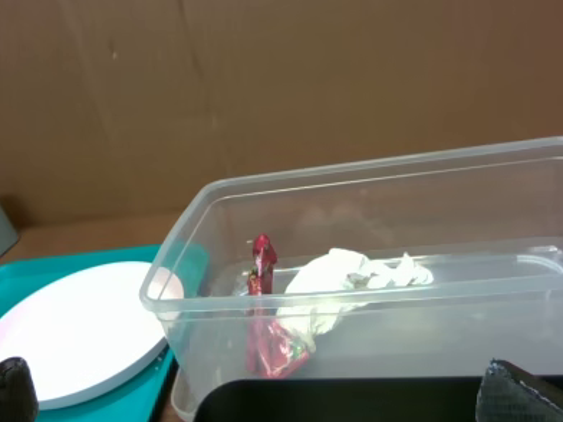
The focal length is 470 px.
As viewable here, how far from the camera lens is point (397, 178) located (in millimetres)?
410

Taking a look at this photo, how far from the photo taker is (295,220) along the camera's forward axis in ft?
1.431

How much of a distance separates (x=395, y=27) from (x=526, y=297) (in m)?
0.384

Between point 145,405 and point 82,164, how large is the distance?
1.364 ft

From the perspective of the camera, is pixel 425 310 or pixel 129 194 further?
pixel 129 194

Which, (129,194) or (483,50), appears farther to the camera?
(129,194)

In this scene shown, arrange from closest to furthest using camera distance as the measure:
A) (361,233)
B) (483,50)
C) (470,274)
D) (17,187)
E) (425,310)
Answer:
(425,310)
(470,274)
(361,233)
(483,50)
(17,187)

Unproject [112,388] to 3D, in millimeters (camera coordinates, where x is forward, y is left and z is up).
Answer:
(347, 129, -136)

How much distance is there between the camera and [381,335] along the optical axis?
0.881 ft

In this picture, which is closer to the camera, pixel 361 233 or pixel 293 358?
pixel 293 358

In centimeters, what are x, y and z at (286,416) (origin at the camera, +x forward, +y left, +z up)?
(28.8, -0.3, -12.8)

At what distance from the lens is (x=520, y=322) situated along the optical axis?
25.2cm

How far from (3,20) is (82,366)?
45.1 cm

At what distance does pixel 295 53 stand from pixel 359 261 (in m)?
0.287

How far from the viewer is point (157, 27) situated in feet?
1.811

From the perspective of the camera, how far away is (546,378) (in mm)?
258

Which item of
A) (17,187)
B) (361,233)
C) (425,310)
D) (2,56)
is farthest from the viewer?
(17,187)

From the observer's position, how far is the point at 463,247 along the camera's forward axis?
43.0 cm

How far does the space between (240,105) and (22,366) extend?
52.6 cm

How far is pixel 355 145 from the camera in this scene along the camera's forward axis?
0.602m

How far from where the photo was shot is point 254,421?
0.293 meters

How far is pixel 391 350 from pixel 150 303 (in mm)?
145

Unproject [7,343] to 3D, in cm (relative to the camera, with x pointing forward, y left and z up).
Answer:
(40.9, 25.0, -12.2)
